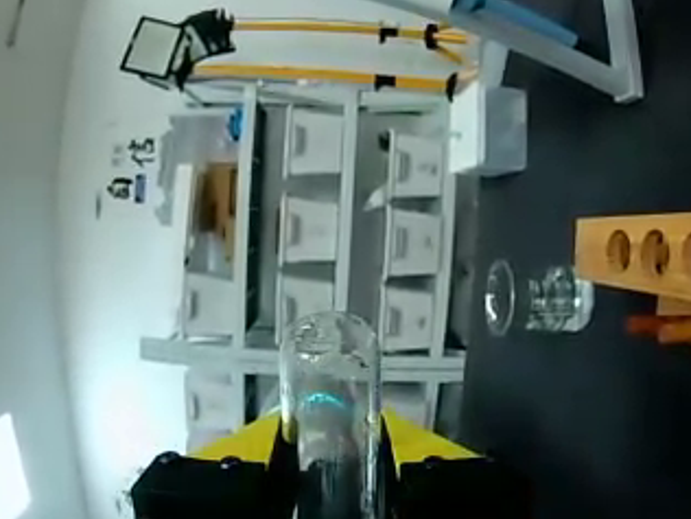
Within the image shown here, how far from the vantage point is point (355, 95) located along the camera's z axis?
178.8 cm

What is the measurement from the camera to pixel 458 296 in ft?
7.02

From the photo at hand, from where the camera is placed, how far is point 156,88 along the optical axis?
89.20 inches

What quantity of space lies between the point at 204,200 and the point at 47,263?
1.14 m

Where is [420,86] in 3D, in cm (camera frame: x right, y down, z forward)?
(29.5, -66.8, 168.8)

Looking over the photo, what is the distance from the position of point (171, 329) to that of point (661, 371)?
245.9cm

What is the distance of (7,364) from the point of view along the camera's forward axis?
192.1 centimetres

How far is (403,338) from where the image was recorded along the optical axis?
188.6 cm

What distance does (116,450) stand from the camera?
2.48 m

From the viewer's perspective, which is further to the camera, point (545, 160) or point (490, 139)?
point (490, 139)

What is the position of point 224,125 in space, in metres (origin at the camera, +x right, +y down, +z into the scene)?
(-0.632, -0.695, 2.281)

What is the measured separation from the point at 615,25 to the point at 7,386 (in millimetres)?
2721

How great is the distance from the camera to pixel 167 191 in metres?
2.32

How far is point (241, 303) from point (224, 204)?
48.5cm

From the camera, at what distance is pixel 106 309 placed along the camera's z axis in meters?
2.39

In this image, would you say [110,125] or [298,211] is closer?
[298,211]
